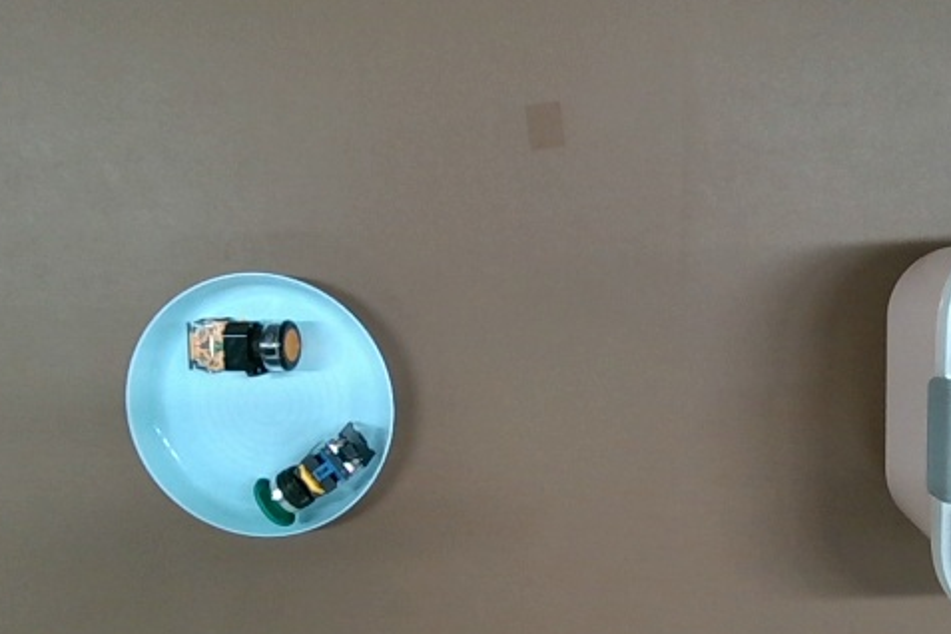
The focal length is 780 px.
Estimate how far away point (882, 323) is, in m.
0.536
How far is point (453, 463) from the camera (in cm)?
55.3
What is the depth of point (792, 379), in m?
0.543
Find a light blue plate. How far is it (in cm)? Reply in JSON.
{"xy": [210, 433], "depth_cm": 54.7}
